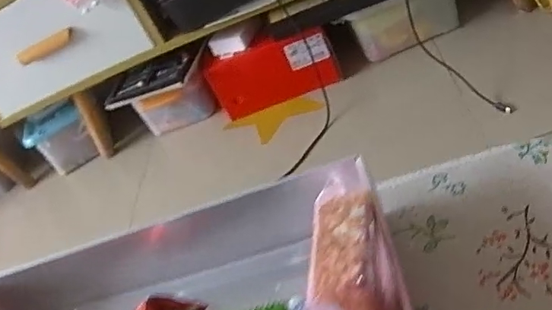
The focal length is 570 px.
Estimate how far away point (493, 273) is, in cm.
23.7
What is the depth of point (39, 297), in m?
0.345
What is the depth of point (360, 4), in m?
0.864
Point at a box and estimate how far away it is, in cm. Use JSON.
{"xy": [271, 71], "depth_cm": 96.4}
